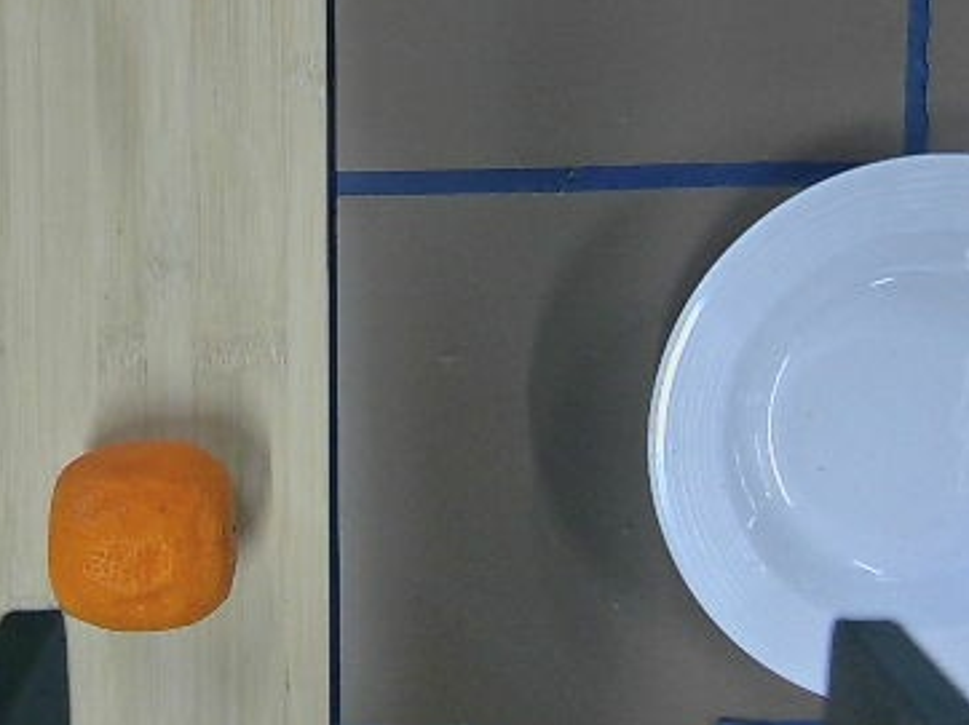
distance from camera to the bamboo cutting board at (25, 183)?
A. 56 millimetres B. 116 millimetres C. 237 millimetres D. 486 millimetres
D
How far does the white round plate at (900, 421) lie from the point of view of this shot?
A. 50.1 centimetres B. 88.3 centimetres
A
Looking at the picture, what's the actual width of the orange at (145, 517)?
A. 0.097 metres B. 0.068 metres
B
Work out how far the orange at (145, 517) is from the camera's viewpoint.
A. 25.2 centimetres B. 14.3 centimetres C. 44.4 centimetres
C
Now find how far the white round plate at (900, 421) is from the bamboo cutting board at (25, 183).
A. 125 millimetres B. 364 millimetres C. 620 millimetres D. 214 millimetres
B
